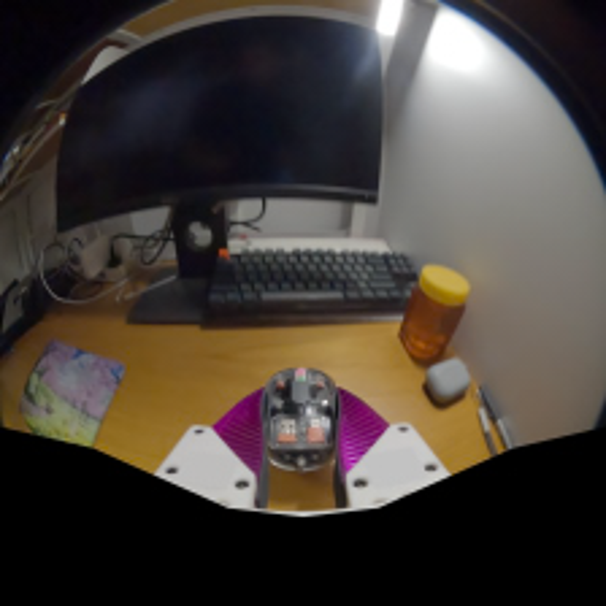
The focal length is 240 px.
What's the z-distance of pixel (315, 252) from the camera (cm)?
It's about 41 cm away.
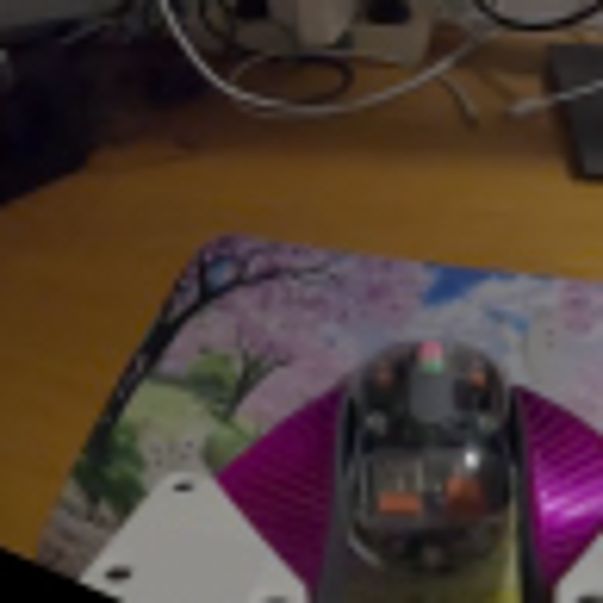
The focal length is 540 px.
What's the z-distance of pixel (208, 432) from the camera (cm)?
It's about 22 cm away.
